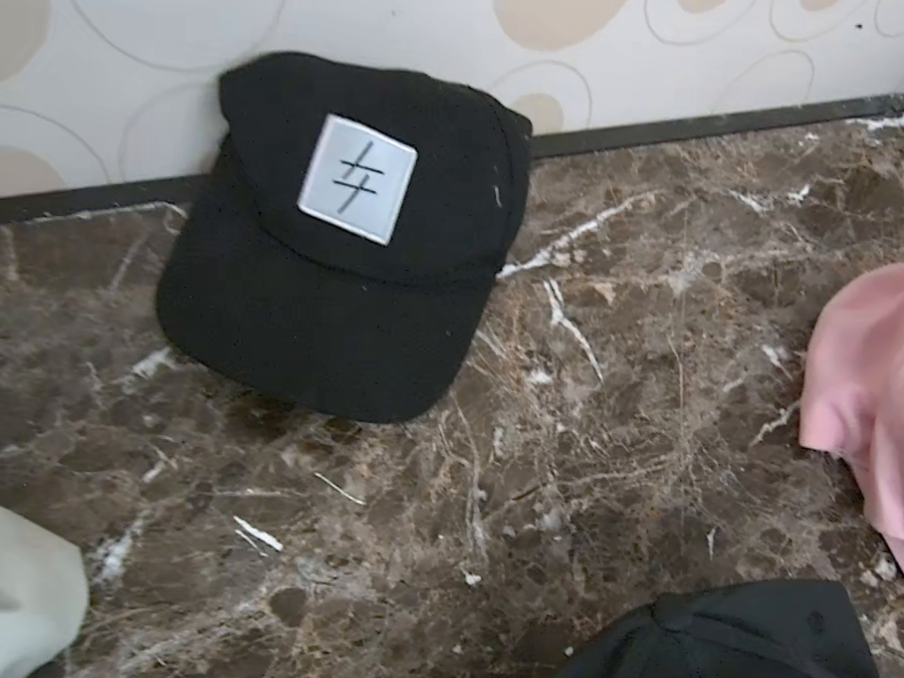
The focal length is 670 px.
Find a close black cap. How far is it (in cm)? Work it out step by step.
Pixel: (355, 215)
Edges: (295, 402), (394, 70)
Span in pixels = √((394 - 295)² + (402 - 70)²) = 346 px
True span ≈ 17.2 cm
Distance = focal length × true span / span in pixels = 670 × 17.2 / 346 = 33.3 cm
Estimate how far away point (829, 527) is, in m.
0.39
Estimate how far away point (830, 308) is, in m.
0.44
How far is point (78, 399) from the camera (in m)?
0.32
